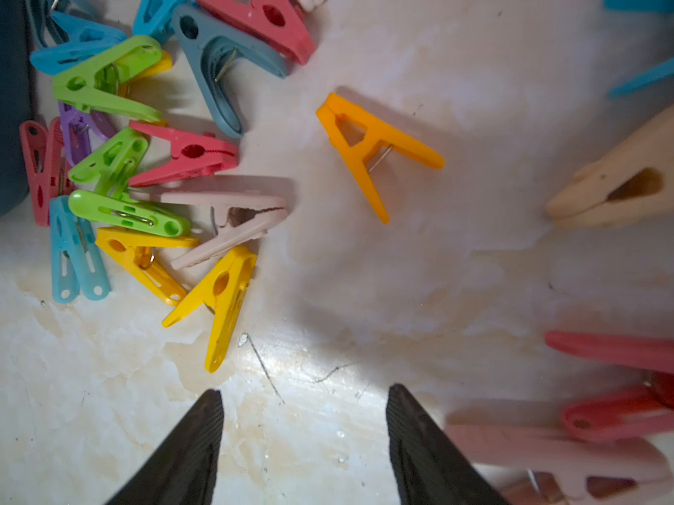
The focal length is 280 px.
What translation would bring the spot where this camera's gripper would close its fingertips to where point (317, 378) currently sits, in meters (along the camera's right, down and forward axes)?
(0.001, 0.004, 0.032)

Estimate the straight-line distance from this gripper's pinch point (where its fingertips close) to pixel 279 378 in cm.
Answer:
4.1

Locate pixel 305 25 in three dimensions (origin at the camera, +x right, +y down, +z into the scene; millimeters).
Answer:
(-14, -88, 115)

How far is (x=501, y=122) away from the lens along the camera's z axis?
0.344ft

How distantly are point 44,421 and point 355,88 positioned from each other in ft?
0.880

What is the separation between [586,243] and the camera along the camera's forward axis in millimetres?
104

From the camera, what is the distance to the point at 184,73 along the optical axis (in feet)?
0.419

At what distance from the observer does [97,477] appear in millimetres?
163

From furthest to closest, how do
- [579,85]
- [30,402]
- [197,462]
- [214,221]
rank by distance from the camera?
[30,402]
[214,221]
[579,85]
[197,462]

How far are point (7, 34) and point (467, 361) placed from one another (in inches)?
10.54

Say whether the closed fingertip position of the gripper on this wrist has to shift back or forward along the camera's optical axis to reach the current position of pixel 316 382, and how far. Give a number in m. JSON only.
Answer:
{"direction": "forward", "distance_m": 0.032}

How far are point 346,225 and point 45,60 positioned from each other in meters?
0.170

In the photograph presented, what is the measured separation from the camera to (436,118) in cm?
10.9

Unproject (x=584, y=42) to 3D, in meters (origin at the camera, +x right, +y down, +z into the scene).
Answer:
(0.078, -0.063, 0.099)

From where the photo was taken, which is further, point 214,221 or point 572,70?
point 214,221

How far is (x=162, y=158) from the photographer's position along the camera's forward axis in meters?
0.135

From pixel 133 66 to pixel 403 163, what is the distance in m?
0.126

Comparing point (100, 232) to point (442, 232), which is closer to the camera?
point (442, 232)

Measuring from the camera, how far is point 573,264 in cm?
10.5

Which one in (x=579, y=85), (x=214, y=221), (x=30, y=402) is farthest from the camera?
(x=30, y=402)

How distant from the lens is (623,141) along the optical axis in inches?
3.71

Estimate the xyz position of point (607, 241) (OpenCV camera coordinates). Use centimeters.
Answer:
(8.7, -0.3, 10.2)

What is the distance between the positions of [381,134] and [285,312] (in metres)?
0.080

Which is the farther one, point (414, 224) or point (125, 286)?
point (125, 286)

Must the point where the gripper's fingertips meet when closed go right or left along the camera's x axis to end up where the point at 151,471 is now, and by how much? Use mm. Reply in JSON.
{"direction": "left", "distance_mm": 31}

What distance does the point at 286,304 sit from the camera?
0.128 meters

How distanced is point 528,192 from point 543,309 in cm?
3.8
